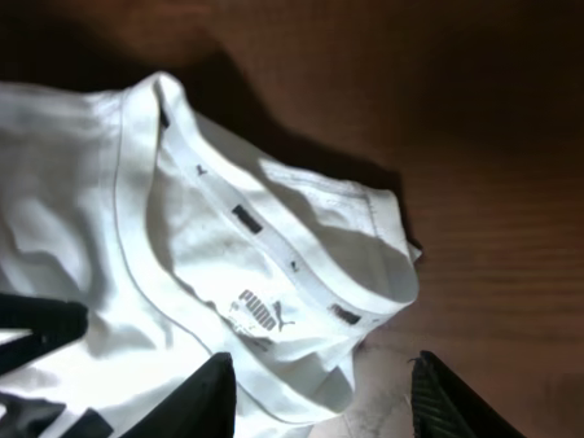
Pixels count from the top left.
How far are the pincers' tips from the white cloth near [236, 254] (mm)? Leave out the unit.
89
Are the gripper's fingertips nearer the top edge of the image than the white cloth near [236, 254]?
no
